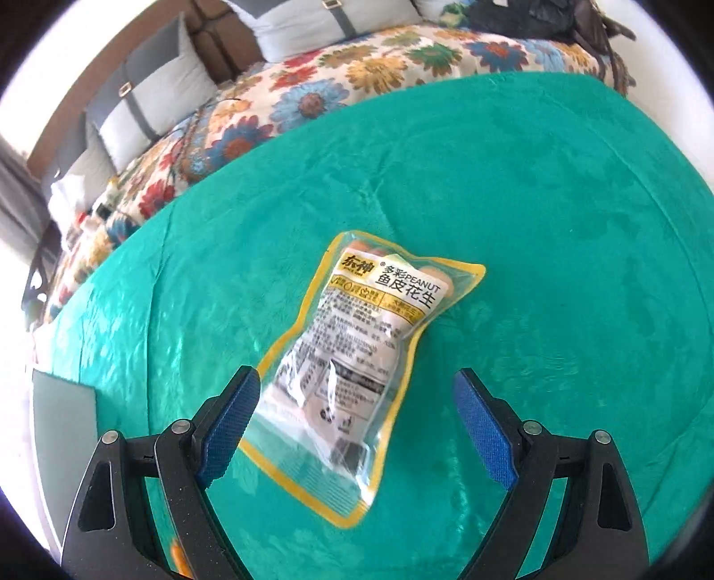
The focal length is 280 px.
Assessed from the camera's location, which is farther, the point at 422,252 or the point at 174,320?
the point at 174,320

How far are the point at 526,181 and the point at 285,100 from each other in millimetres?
536

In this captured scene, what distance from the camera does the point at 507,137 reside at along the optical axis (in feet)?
0.572

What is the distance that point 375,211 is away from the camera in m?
0.178

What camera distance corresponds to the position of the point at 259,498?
12.4cm

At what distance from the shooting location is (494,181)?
161 mm

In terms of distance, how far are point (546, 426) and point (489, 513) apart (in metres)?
0.052

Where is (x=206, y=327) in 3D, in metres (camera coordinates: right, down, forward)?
(-0.109, 0.024, 0.184)

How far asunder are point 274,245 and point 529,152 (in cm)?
21.3

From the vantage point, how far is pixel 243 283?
18.8 centimetres

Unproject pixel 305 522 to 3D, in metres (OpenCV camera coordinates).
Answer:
(-0.027, 0.126, 0.112)

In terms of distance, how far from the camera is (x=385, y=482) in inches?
4.45

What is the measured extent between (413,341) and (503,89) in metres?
0.292

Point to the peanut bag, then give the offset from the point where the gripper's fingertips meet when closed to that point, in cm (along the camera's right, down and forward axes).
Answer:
[357,357], offset (0.1, -0.7, -0.3)

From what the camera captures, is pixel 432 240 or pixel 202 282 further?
pixel 202 282

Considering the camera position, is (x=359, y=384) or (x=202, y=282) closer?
(x=359, y=384)

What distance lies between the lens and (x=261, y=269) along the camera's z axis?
0.617 ft

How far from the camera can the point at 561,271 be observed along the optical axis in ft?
0.412
